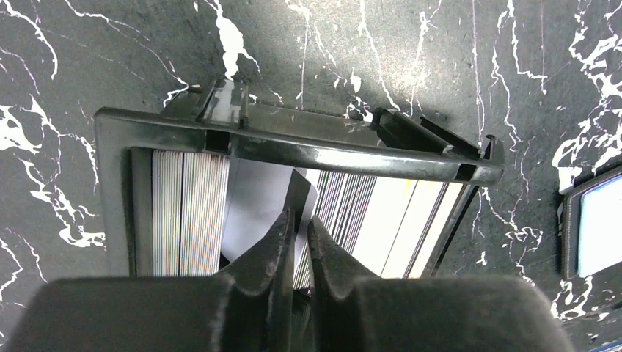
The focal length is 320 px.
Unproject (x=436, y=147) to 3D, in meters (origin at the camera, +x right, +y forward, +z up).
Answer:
(0.050, 0.121, 0.012)

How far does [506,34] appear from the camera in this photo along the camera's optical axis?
17.4cm

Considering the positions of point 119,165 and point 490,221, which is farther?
point 490,221

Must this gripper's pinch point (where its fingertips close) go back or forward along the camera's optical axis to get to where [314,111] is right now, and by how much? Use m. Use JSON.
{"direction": "forward", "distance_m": 0.029}

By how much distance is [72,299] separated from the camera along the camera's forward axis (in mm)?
32

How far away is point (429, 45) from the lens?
171mm

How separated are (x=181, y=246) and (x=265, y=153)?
2.30 inches

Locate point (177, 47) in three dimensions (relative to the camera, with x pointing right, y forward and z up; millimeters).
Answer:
(-62, 153, 64)

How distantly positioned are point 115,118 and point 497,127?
20.9 centimetres

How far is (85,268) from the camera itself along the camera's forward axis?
20.3 centimetres

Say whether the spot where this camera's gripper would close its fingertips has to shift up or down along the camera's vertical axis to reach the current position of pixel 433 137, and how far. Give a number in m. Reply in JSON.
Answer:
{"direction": "up", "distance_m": 0.034}

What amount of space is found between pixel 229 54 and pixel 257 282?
4.88 inches

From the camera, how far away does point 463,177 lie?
11.5 cm

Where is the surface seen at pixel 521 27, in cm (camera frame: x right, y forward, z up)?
(12.0, 17.3, 8.4)

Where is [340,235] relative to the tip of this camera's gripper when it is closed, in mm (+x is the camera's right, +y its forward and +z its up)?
(19, 3, -10)

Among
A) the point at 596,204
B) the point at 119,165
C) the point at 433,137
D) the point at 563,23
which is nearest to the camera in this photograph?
the point at 119,165

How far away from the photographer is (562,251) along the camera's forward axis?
0.261 m

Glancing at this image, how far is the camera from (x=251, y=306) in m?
0.045

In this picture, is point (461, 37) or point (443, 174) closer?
point (443, 174)

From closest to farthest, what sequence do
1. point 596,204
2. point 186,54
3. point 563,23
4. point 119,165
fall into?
1. point 119,165
2. point 186,54
3. point 563,23
4. point 596,204

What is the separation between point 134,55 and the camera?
0.497 feet

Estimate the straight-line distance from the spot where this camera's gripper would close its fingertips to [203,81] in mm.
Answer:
85

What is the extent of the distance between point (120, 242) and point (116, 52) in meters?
0.096

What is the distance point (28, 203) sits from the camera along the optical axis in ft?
0.582

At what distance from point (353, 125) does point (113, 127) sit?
112mm

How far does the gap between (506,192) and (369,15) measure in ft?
0.527

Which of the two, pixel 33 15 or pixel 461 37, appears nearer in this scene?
pixel 33 15
